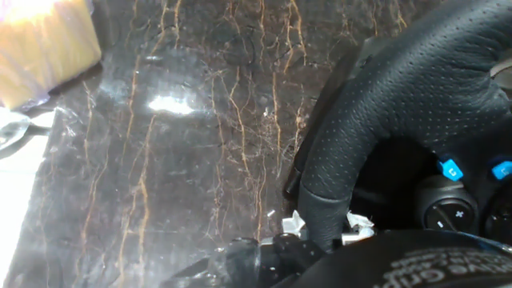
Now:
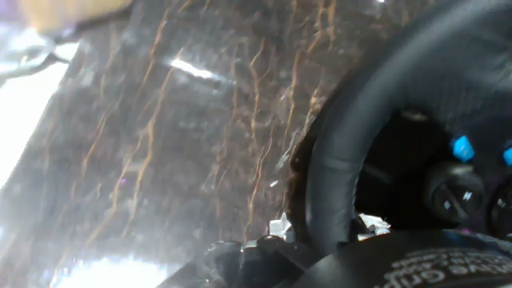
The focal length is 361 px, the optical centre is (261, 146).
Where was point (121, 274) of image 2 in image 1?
out of view
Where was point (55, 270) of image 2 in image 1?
out of view
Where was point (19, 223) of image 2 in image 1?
out of view
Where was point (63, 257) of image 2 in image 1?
out of view
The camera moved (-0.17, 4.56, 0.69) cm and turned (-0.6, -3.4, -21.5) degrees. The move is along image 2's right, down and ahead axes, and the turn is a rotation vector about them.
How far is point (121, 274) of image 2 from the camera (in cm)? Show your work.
Match in image 1: out of view, so can't triangulate
Depth by eye ~ 26.5 cm
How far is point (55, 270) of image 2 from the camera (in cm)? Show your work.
Match in image 1: out of view, so can't triangulate
Depth by eye ~ 25.5 cm
